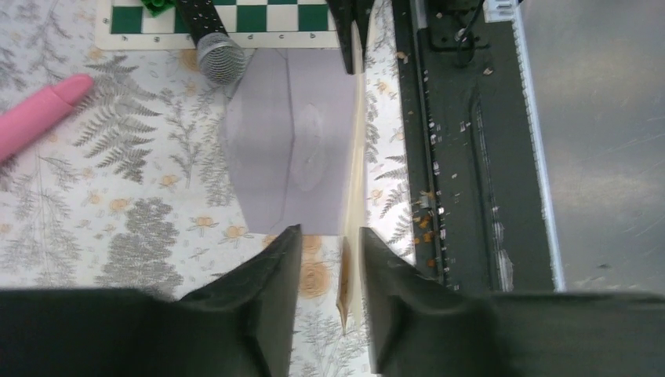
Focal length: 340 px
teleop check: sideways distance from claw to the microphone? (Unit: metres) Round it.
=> 0.12 metres to the left
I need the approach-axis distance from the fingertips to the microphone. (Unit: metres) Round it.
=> 0.25 metres
